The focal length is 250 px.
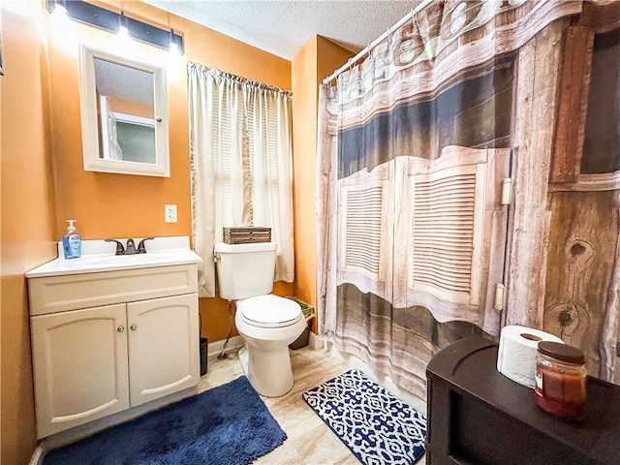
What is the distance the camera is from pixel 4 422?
0.81m

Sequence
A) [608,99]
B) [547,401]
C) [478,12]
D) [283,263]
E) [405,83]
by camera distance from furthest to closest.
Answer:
[283,263] > [405,83] > [478,12] > [608,99] > [547,401]

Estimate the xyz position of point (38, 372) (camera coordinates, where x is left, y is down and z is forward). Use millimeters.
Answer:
(1111, 573, 1035)

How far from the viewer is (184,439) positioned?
1.16m

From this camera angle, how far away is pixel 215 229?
1.79 m

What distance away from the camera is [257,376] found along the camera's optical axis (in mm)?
1479

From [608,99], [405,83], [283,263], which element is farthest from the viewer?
[283,263]

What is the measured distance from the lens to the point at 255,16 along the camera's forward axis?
1.64m

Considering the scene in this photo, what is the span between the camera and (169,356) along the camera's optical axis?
1314 mm

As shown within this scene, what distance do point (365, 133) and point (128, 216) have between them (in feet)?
5.05

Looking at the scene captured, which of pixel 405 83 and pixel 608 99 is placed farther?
pixel 405 83

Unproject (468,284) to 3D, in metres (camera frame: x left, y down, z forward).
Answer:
(-0.66, 0.22, 1.05)

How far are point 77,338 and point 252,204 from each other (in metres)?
1.20

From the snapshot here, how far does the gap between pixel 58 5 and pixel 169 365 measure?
1.99 meters

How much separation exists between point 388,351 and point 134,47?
2.37 meters

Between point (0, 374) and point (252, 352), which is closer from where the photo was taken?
point (0, 374)

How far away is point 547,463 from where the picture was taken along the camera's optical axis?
0.57 meters

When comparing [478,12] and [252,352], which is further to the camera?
[252,352]

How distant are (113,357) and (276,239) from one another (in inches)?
46.5

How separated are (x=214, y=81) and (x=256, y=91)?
0.29m

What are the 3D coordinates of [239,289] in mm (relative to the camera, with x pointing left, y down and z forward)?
(473, 382, 1706)

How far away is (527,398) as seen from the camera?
647 mm

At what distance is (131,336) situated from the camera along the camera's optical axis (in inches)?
47.8
